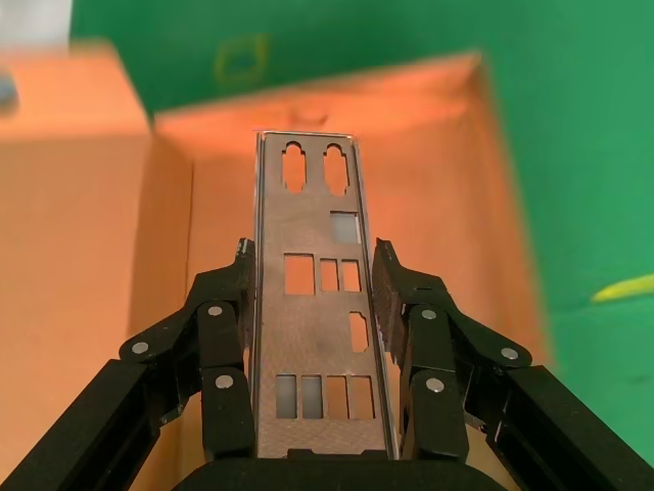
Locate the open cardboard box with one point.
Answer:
(13, 255)

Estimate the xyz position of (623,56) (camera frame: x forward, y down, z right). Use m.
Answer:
(0.273, -0.111, 0.173)

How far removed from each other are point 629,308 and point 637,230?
4.2 cm

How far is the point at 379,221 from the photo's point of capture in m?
0.261

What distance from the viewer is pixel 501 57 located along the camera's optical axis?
0.286 meters

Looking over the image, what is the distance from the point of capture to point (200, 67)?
321mm

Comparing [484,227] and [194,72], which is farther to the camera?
[194,72]

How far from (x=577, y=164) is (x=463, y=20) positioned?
4.74 inches

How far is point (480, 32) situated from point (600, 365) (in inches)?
8.28

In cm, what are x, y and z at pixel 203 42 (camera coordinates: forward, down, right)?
(32.8, -15.2, -9.3)

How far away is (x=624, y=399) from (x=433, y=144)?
6.41 inches

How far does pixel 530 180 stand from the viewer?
0.259 meters

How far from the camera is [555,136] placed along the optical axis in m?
0.265

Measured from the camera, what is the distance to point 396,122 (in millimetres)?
276

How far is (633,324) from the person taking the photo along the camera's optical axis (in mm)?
229

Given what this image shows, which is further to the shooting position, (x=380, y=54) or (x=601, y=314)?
(x=380, y=54)

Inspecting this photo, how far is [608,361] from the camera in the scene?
22.5cm

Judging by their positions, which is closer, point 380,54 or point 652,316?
point 652,316
